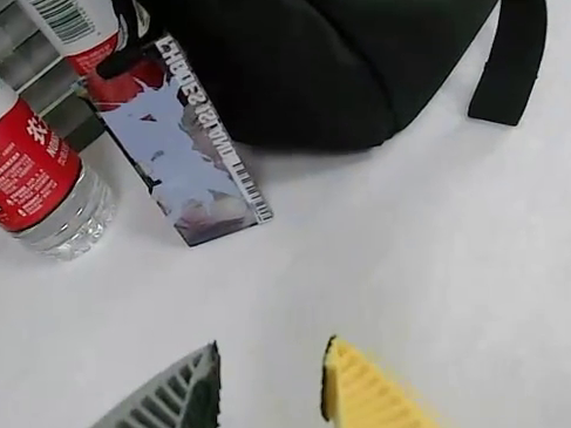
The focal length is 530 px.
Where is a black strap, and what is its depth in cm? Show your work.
Location: (510, 73)
Edges: (493, 48), (541, 60)
Size in pixels = √((541 - 493)² + (60 - 48)²) = 49 px
True size ≈ 2.3 cm
Depth = focal length × true size / size in pixels = 530 × 2.3 / 49 = 24.9 cm
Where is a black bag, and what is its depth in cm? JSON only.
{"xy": [305, 67], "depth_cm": 25.2}
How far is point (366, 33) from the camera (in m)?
0.245
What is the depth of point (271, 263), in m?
0.266
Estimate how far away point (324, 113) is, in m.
0.271
